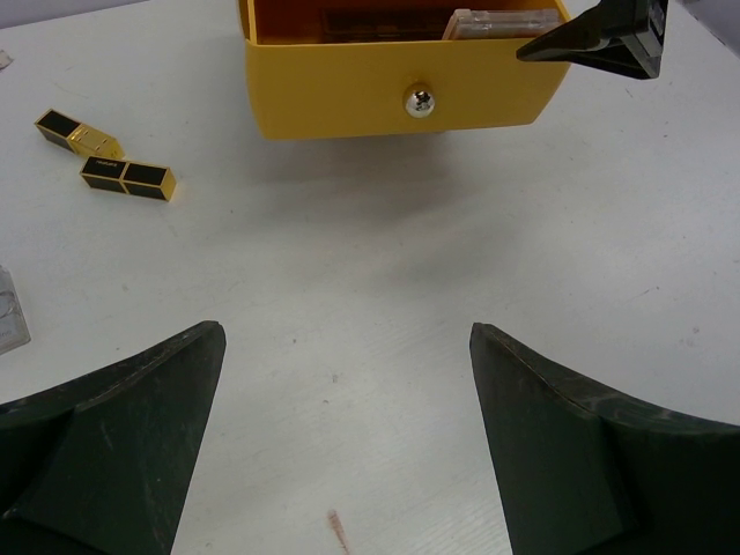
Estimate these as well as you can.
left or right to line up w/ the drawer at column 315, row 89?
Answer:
left
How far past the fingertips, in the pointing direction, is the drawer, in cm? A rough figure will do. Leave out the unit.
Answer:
21
